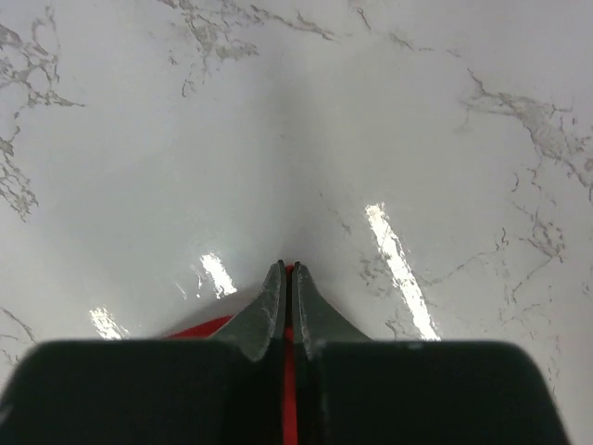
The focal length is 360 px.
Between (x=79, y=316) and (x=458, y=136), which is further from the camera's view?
(x=79, y=316)

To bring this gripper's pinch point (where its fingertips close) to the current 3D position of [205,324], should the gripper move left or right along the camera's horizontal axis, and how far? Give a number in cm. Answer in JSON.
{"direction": "left", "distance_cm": 3.7}

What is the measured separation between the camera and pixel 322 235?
15.1 centimetres

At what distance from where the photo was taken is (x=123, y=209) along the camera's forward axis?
0.500 feet

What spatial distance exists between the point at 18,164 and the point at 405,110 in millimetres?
160

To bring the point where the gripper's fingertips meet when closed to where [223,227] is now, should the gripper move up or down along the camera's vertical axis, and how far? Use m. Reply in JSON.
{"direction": "up", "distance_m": 0.019}

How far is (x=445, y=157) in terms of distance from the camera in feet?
0.466

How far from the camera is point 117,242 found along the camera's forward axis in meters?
0.156

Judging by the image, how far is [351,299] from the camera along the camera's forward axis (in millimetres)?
156

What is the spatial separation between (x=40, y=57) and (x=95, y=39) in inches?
0.95

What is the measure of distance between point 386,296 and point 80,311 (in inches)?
5.43

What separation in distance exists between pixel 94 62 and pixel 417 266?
0.154m

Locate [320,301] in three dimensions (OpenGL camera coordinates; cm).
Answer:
(0.7, -2.2, -10.2)

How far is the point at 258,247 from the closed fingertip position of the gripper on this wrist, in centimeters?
1.8

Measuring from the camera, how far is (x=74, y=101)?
144 millimetres

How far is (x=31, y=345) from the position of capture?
16.9 cm

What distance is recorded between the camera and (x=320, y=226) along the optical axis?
0.493ft

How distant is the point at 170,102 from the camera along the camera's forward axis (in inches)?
5.60

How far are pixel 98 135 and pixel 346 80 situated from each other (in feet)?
0.334

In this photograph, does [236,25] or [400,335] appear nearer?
[236,25]

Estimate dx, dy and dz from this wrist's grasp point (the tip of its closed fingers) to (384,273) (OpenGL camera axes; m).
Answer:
(0.040, 0.000, -0.004)

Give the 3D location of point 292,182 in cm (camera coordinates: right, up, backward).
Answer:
(-0.1, 1.7, -14.7)

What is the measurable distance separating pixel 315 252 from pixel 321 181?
3.0 cm

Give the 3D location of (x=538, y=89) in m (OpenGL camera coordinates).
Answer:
(0.092, 0.051, -0.135)
